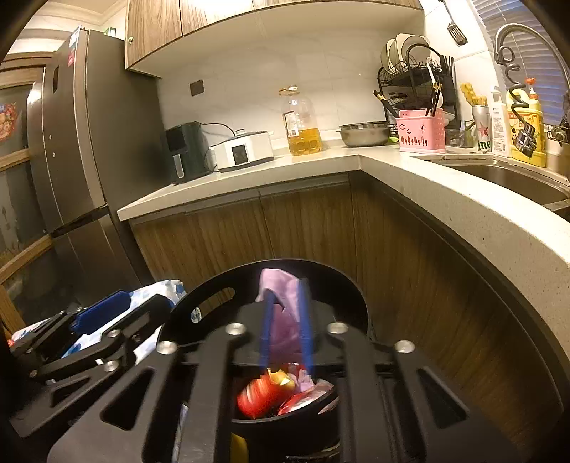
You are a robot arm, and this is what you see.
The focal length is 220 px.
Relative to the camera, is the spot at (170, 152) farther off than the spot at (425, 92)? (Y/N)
Y
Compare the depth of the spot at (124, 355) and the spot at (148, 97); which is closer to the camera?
spot at (124, 355)
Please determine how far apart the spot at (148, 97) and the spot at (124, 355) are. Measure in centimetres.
141.8
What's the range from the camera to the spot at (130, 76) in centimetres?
73.4
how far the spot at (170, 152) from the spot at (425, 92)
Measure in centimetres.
122.7
